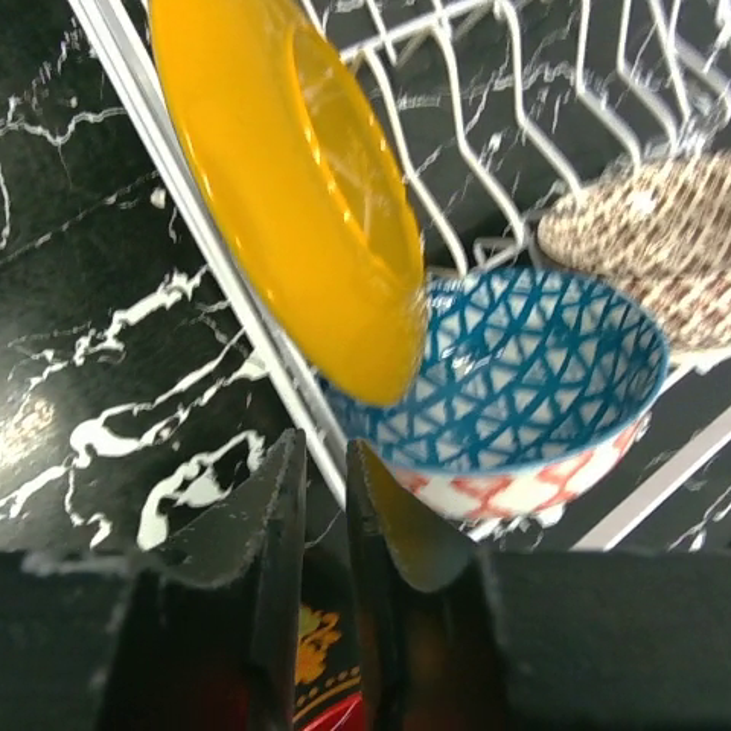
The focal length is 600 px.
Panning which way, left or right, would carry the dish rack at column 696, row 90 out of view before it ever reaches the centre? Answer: left
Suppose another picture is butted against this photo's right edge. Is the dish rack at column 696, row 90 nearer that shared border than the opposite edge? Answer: yes
